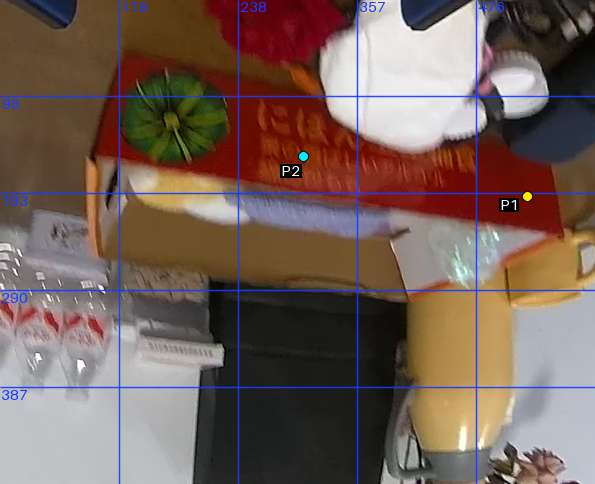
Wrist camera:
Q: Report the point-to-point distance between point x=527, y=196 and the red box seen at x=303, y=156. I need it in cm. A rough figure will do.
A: 17 centimeters
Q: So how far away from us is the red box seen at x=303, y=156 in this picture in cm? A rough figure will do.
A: It's 27 centimeters away.
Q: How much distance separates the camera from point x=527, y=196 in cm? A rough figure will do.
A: The camera is 33 centimeters from point x=527, y=196.
